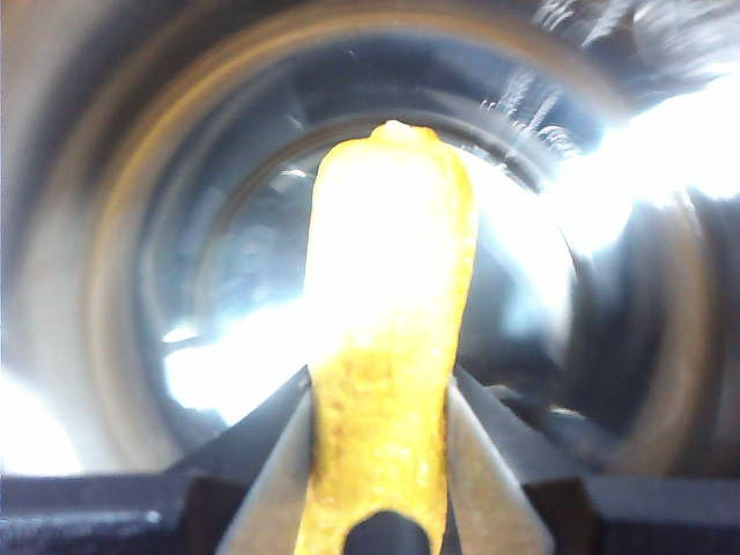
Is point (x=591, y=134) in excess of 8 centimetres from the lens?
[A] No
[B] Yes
[B]
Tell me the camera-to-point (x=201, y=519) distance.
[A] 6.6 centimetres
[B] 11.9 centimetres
[A]
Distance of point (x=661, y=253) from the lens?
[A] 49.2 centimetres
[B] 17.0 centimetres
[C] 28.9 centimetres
[B]
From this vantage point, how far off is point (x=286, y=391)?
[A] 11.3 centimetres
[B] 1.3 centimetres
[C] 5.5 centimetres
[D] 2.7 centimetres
[A]
